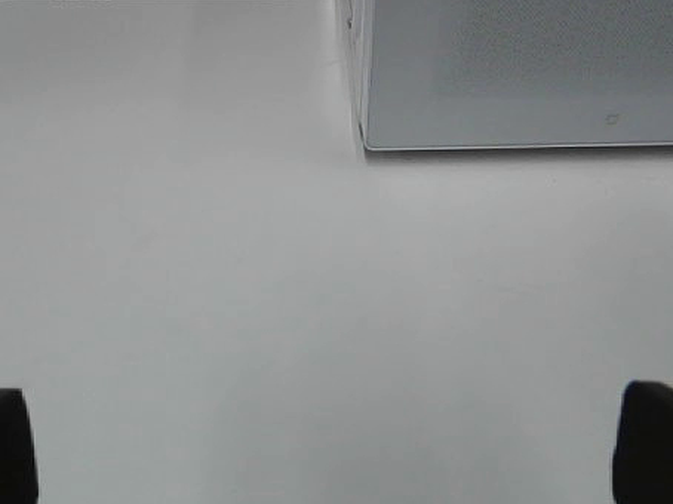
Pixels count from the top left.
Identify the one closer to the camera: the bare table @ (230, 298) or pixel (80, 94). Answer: Looks like the bare table @ (230, 298).
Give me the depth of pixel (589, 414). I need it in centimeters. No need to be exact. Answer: 39 cm, roughly.
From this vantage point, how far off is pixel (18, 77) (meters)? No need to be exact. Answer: That's 0.61 m.
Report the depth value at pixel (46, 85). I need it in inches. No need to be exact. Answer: 23 in, roughly.
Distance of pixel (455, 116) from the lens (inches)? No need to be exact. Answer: Around 20 in.
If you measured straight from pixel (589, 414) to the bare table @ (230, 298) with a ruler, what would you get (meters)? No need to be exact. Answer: Approximately 0.21 m.
